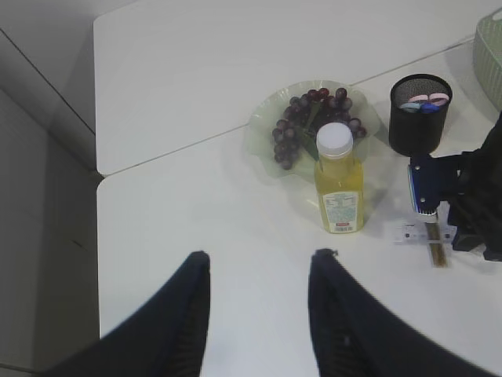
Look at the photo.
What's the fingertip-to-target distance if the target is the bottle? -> 35.6 cm
